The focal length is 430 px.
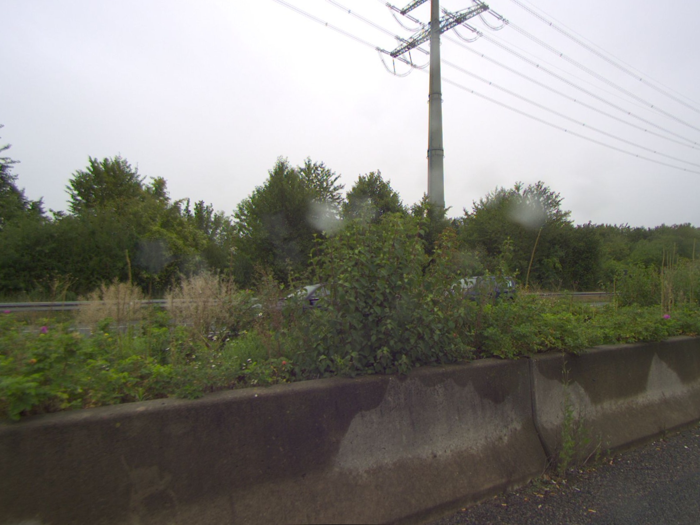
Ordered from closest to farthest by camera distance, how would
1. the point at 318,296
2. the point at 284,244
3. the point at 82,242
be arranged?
the point at 318,296
the point at 82,242
the point at 284,244

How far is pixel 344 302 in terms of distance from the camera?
2864 mm

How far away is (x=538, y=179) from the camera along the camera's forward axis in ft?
121

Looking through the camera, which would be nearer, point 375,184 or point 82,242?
point 82,242

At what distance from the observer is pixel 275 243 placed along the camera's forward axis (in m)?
25.4

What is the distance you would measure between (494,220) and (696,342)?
33.3 meters

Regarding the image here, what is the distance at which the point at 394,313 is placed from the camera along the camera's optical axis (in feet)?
9.14

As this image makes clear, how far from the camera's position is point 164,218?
2260cm

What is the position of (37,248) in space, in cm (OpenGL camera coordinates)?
(-1386, 61, -1881)

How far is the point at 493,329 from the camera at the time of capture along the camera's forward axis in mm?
3603

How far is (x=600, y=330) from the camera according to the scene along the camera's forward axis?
165 inches

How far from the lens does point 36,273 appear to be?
18.9 meters

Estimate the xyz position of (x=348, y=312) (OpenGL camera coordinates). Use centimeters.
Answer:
(-1, -32, -287)

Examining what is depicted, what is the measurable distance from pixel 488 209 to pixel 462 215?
2.72 metres

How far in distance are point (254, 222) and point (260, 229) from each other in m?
0.68

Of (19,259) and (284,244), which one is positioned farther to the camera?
(284,244)

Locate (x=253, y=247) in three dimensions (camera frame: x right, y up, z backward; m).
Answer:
(-5.78, 0.86, -25.63)

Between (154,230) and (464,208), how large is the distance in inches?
1203

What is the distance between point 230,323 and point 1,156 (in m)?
28.4

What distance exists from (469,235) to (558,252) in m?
7.82

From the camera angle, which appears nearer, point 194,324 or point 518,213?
point 194,324

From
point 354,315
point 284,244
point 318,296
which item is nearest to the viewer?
point 354,315

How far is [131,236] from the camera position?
819 inches
